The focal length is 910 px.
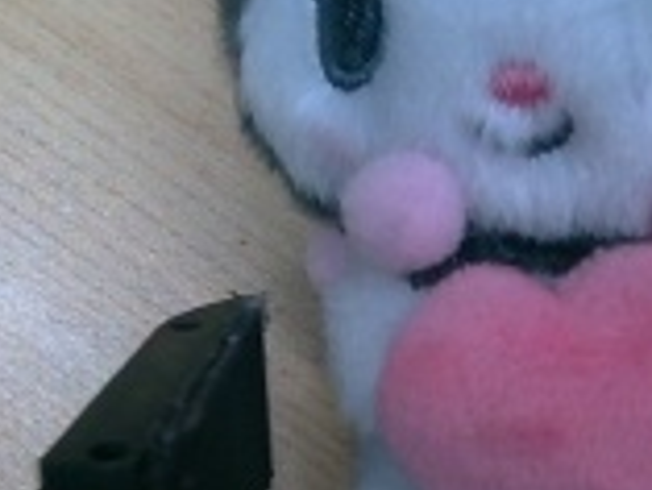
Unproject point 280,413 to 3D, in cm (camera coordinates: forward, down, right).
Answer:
(11.8, 2.2, -0.6)

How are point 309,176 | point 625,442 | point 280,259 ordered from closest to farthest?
point 625,442 < point 309,176 < point 280,259

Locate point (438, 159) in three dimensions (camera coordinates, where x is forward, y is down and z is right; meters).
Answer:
(0.076, -0.007, 0.010)

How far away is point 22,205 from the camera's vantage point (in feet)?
0.41

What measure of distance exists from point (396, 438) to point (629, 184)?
0.03m

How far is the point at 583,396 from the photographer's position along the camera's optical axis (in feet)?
0.21

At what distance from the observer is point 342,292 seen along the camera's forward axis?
84 millimetres

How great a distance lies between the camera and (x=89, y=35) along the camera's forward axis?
12.6 centimetres

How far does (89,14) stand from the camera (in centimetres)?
12.7

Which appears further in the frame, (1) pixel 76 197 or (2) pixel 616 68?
(1) pixel 76 197

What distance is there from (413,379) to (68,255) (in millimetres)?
67

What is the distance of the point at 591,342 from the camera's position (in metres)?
0.07

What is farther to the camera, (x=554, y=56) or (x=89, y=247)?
(x=89, y=247)

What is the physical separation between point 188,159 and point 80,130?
0.048 ft

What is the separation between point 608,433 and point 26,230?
8.6cm

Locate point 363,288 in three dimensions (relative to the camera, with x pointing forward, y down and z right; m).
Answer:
(0.081, 0.004, 0.004)

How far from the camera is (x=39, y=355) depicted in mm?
122

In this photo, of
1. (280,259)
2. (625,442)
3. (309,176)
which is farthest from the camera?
(280,259)

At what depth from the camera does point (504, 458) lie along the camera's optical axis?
0.07 meters

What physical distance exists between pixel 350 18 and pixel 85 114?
56mm

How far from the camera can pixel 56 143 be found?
12.5 centimetres

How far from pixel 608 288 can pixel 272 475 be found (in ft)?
0.20

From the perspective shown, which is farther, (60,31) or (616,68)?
(60,31)
